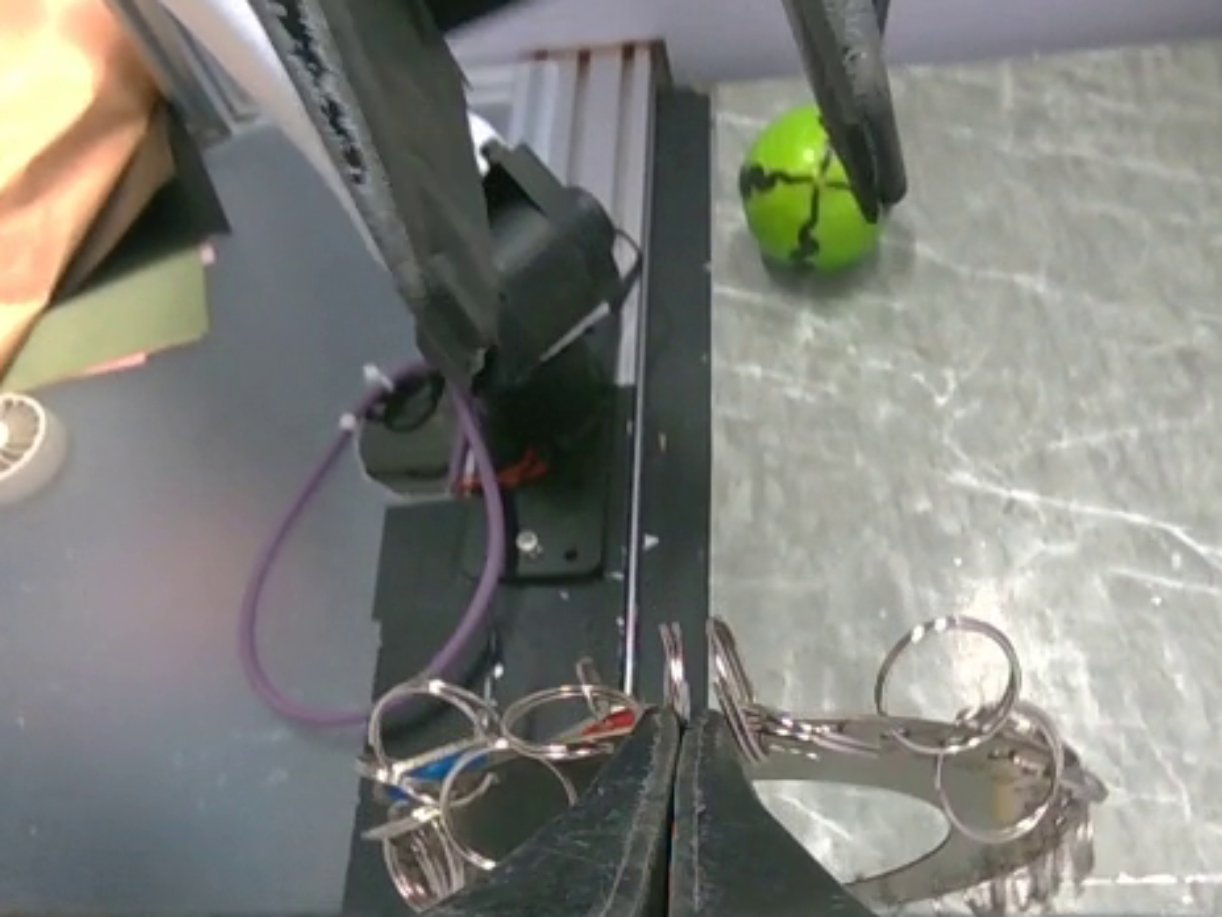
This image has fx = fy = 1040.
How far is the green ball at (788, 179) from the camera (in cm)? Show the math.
Real span: about 8.0 cm
Edge pixels: (762, 129), (836, 272)
Apparent span = sqrt((836 - 762)^2 + (272 - 129)^2) = 161 px
Depth = focal length * real span / apparent span = 1040 * 8.0 / 161 = 51.7 cm
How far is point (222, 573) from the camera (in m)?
0.53
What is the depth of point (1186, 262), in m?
0.55
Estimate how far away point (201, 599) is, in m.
0.52
